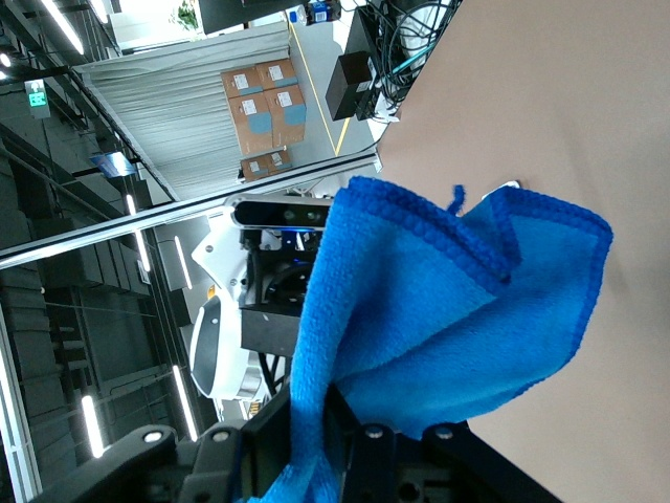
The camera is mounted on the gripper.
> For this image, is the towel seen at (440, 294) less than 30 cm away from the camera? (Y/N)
Y.
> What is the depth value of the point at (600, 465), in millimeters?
Its depth is about 680 mm.
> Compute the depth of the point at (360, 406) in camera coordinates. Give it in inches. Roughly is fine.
Looks like 6 in.
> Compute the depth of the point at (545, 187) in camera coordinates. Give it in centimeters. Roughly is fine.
Looks like 63 cm.
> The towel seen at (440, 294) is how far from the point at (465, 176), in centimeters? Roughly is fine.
76 cm or so.
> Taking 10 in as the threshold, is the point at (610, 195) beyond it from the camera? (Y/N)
Y.
